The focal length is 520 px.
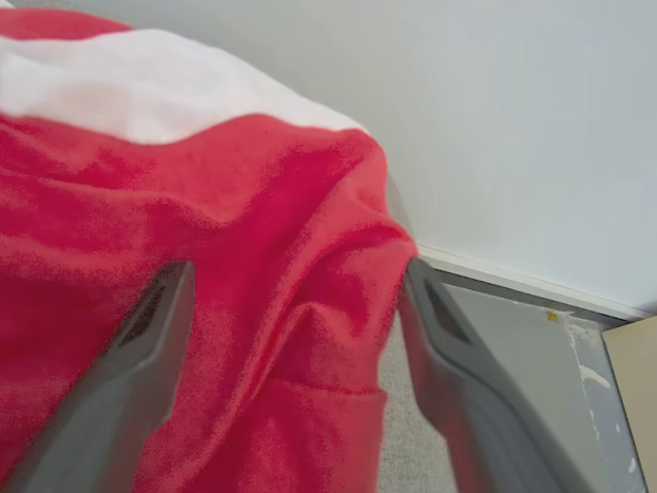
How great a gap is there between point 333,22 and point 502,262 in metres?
0.387

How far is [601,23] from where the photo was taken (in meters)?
0.369

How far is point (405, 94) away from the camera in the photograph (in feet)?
1.361

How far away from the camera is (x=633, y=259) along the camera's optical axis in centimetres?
64.9

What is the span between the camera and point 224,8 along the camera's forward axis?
34.5 cm

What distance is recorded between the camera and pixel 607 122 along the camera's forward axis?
0.452 meters

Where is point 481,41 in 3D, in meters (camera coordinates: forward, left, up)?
(0.379, -0.109, 0.147)

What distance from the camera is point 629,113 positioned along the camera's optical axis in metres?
0.442

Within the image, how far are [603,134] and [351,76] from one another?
0.236 m

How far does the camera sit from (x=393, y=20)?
1.180 feet

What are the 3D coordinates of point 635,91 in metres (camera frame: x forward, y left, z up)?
(0.423, -0.246, 0.125)

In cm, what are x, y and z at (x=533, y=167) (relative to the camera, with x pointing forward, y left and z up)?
(49.5, -19.1, 7.4)

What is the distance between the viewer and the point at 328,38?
0.369m

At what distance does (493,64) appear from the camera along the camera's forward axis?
39.5cm
